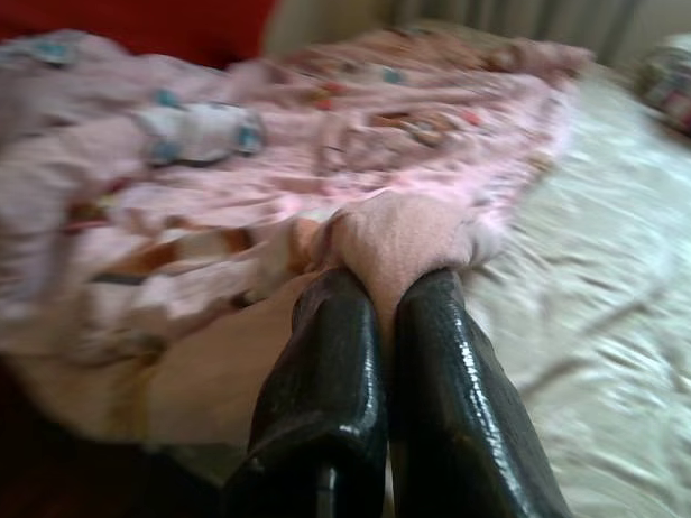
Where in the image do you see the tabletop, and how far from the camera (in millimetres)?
I'd need a view that shows the tabletop, and this one doesn't.
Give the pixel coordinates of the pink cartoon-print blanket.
<359, 160>
